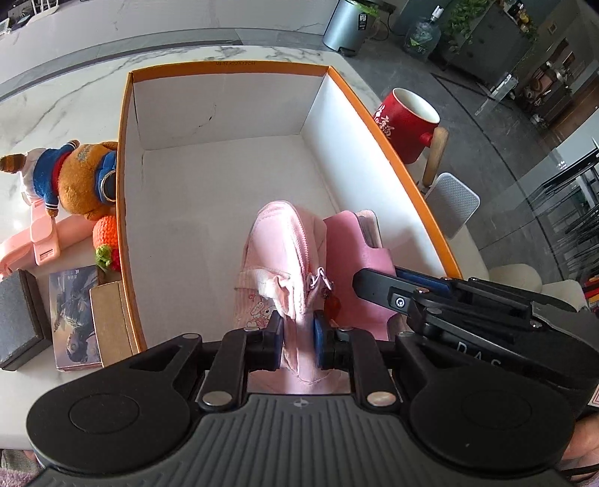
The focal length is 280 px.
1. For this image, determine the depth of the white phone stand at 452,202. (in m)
0.290 m
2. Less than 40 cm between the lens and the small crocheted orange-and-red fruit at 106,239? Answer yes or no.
yes
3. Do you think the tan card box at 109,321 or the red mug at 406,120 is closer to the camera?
the tan card box
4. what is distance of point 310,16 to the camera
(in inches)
51.1 in
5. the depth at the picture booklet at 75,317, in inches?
6.7 in
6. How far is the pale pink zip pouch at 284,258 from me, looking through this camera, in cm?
14.5 cm
